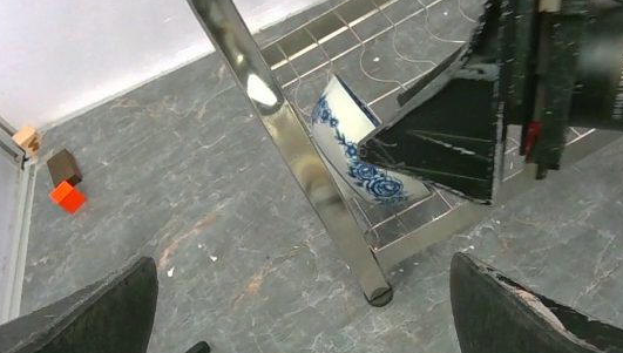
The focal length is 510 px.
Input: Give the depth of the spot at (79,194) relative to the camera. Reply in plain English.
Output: Around 59.7 cm.
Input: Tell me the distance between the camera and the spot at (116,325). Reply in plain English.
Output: 11.4 cm.
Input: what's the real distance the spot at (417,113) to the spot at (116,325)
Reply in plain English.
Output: I get 17.6 cm.
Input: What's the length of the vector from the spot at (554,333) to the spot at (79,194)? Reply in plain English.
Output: I'd say 60.2 cm.
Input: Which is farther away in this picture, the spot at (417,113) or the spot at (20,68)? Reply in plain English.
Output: The spot at (20,68) is the farther one.
